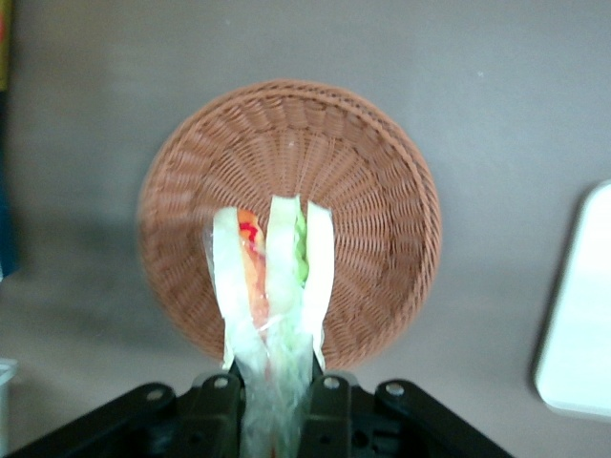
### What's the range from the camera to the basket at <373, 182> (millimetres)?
392 mm.

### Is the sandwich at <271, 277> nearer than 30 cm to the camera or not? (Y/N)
Y.

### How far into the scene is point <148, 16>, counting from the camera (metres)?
0.379 m.

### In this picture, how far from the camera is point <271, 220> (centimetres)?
16.3 cm.

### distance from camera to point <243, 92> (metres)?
0.339 m.

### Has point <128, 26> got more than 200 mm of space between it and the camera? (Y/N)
Y.

